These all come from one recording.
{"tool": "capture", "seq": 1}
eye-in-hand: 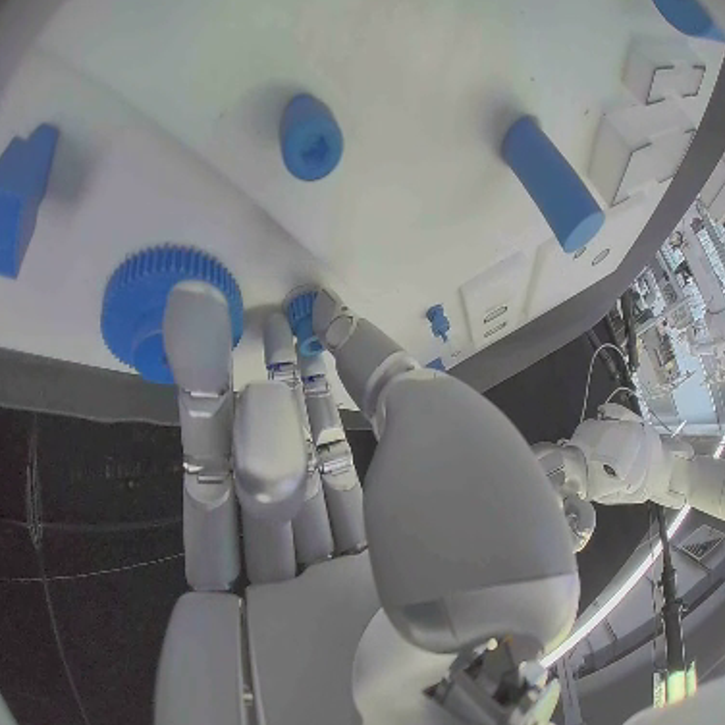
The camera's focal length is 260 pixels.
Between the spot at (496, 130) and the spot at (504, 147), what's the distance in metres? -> 0.007
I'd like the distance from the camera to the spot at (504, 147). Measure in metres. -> 0.072
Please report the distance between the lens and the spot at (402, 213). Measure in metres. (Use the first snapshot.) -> 0.090
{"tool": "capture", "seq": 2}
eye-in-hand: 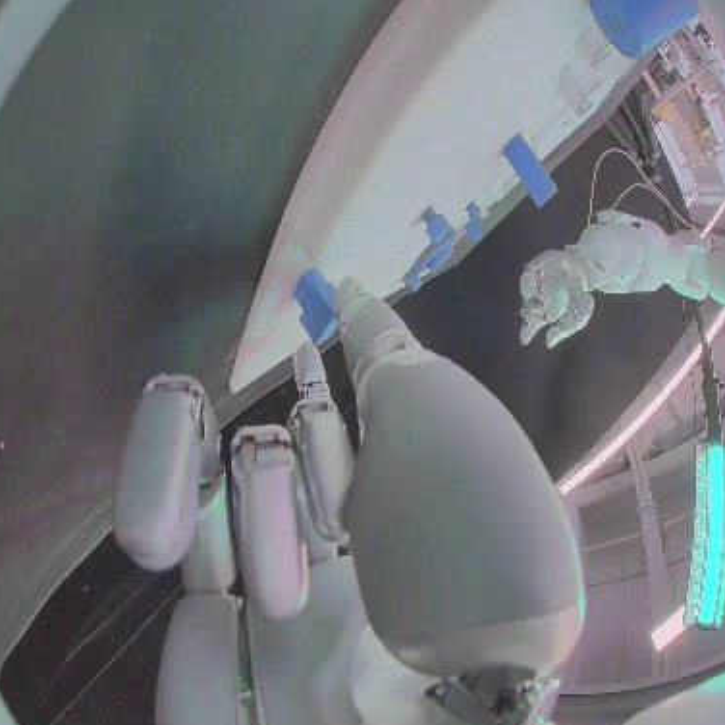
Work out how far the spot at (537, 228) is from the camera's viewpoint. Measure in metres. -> 0.677
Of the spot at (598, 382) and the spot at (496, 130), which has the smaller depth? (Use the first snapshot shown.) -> spot at (496, 130)
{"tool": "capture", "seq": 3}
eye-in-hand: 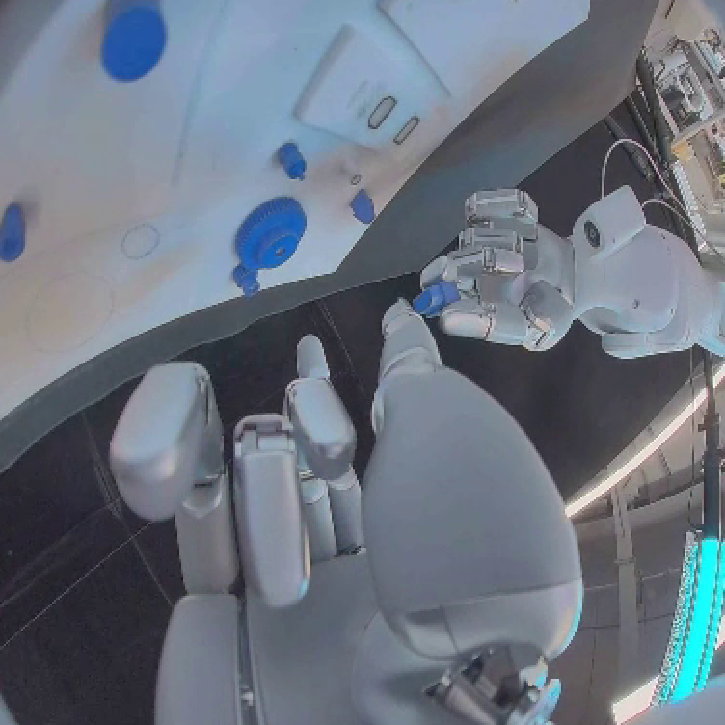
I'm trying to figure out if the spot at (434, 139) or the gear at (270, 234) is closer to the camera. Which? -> gear at (270, 234)
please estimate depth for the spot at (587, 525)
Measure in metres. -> 1.806
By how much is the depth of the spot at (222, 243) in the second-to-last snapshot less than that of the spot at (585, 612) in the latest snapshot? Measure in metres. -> 1.344
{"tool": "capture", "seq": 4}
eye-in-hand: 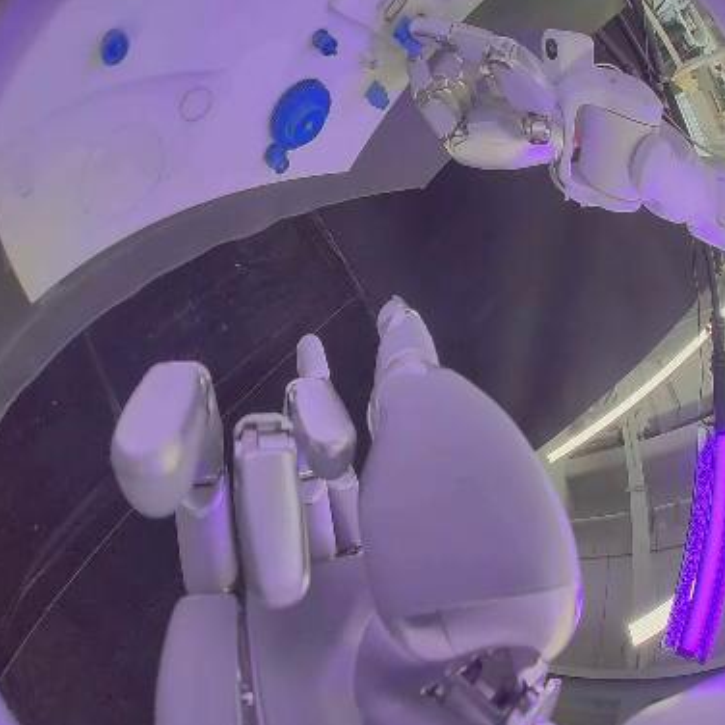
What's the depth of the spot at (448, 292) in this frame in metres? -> 0.914
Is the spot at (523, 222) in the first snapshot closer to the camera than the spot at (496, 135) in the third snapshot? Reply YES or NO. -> YES
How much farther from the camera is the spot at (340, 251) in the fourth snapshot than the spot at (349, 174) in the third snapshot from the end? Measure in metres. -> 0.874
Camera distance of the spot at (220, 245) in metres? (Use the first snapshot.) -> 0.086
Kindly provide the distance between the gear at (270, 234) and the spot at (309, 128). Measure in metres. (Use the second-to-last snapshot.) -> 0.068
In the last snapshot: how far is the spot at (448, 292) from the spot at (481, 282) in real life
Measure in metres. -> 0.124
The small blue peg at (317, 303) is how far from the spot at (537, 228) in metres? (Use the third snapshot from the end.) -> 0.862
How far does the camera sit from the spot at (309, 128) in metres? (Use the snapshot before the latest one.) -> 0.141
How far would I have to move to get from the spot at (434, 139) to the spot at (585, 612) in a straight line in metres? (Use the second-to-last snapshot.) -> 3.142
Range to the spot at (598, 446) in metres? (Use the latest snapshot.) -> 1.911
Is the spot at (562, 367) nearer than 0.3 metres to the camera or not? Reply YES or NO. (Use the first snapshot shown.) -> NO
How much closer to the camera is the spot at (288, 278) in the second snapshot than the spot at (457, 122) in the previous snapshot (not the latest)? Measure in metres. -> 0.100
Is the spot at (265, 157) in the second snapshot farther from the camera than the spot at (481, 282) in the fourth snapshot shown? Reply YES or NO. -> NO
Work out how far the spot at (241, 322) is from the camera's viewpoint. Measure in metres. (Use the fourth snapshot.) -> 0.753
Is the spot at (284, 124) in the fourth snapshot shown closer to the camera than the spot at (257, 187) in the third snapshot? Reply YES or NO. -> NO
